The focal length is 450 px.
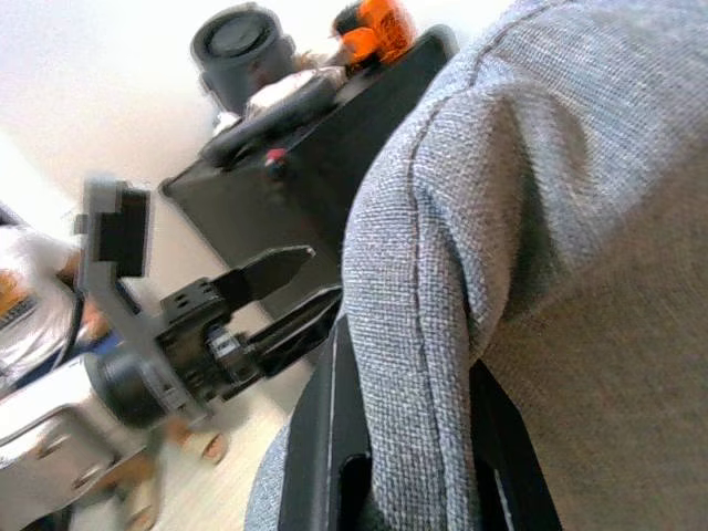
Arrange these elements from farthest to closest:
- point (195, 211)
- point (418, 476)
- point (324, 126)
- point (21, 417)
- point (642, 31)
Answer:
point (195, 211) > point (324, 126) > point (21, 417) > point (642, 31) > point (418, 476)

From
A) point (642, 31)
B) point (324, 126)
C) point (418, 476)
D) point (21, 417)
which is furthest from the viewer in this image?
point (324, 126)

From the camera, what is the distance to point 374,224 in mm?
73

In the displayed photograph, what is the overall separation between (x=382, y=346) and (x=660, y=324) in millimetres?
69

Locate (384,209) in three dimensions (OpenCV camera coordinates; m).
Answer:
(0.005, -0.008, 0.072)

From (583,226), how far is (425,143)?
30 millimetres

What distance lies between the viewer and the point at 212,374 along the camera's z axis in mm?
219

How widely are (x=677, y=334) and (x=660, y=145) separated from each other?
0.047m

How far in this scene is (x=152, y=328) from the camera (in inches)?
8.00

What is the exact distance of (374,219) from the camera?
0.240ft

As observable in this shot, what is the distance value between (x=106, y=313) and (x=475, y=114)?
0.175m

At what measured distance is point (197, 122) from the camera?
89.3cm

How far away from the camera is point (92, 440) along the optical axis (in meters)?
0.213

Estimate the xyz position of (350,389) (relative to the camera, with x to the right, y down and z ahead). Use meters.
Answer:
(-0.001, 0.020, 0.070)

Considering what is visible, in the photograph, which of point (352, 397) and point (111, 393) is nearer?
point (352, 397)

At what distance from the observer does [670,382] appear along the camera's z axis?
0.100 m

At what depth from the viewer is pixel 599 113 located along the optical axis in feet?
0.258

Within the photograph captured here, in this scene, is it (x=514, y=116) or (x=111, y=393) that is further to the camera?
(x=111, y=393)

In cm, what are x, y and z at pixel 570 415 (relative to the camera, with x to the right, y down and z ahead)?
(4.8, 3.5, 10.0)

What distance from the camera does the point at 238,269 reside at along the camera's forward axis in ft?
0.843

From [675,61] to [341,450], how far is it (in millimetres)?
87

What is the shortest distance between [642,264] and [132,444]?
231 millimetres

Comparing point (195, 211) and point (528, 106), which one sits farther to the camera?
point (195, 211)
